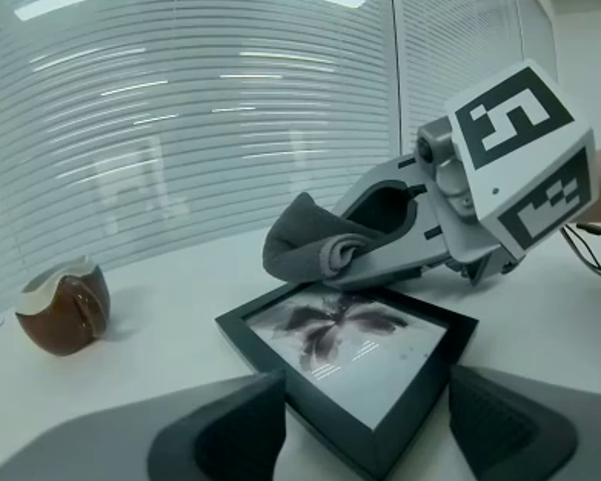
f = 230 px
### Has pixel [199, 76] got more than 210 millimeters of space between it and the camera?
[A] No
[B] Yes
[B]

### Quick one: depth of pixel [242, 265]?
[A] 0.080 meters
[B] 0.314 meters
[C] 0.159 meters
[B]

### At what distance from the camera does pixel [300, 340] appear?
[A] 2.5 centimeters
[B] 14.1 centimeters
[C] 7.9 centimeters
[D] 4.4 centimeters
[B]

